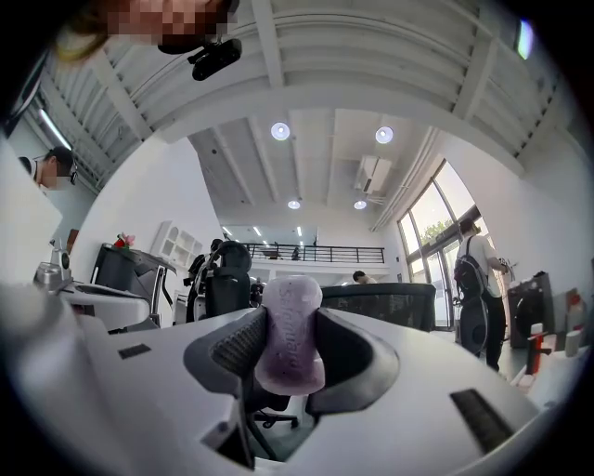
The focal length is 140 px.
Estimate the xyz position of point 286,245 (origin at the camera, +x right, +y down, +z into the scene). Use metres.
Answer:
(-0.386, 0.235, 6.132)

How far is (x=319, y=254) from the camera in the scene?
19.319ft

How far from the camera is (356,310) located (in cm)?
43.5

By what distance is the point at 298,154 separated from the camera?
15.113ft

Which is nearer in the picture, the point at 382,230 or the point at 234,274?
the point at 234,274

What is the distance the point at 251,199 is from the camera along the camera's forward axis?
6.43m

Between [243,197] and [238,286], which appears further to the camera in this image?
[243,197]

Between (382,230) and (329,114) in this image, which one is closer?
(329,114)

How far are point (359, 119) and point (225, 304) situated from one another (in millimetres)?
5244

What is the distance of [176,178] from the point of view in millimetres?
1983

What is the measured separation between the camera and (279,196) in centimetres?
660.1

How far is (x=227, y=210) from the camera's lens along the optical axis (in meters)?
6.64

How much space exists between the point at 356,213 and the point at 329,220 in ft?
4.54

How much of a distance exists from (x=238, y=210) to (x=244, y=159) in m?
2.63

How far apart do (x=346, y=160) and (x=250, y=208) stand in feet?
15.71

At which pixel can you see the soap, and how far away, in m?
[290, 334], 0.092 m

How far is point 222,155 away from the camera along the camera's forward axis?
434.3 cm

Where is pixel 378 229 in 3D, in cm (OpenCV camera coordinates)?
(384.5, -52.8, 592.7)
